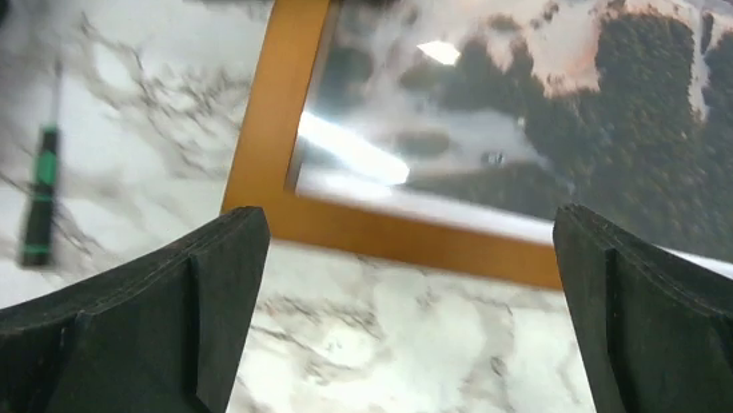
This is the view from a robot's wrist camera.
Q: In image terms, is the screwdriver @ (x=36, y=247) left of the end effector?
A: Yes
Q: Would the gripper still be short of the screwdriver @ (x=36, y=247) after advancing 70mm in the direction it points?
A: Yes
